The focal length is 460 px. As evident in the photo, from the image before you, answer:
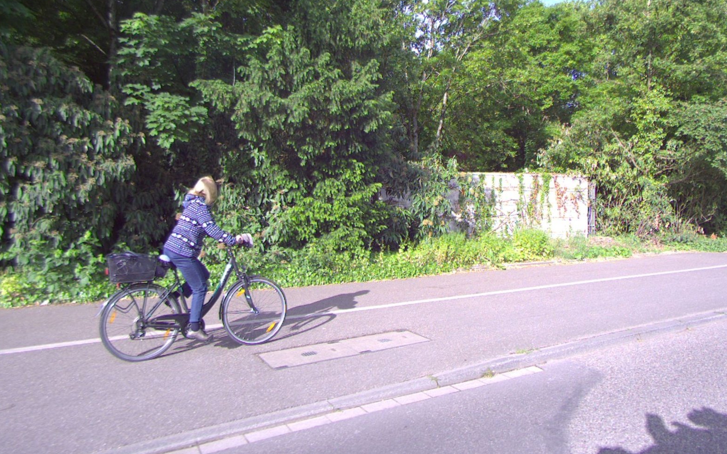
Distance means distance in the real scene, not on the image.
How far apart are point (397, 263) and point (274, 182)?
2849 mm

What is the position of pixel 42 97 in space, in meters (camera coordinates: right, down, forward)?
(-4.95, -1.92, 6.97)

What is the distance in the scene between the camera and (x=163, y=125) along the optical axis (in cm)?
728

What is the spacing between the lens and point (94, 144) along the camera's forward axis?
7.16 m

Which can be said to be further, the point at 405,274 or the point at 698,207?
the point at 698,207

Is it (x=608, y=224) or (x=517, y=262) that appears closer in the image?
(x=517, y=262)

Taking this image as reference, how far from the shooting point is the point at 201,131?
9.54m

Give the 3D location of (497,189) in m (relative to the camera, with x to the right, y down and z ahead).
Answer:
(5.28, -1.42, 18.12)

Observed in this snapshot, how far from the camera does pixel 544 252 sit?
456 inches

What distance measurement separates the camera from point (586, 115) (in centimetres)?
2040

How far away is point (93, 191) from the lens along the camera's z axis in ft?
24.0

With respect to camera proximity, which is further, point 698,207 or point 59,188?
point 698,207

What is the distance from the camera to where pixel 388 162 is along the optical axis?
1104cm

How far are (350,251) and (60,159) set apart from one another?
503cm

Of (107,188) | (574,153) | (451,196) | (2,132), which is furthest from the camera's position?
(574,153)

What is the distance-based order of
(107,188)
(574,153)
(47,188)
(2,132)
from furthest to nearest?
(574,153), (107,188), (47,188), (2,132)

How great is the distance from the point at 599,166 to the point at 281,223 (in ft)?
51.6

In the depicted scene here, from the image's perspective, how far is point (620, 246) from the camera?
42.2ft

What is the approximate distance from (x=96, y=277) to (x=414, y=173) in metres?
7.80

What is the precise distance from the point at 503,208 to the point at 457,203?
6.34ft

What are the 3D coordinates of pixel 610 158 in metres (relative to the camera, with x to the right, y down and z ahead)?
(12.13, -3.25, 22.67)

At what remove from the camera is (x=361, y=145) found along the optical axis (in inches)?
340

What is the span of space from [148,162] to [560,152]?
1803 cm
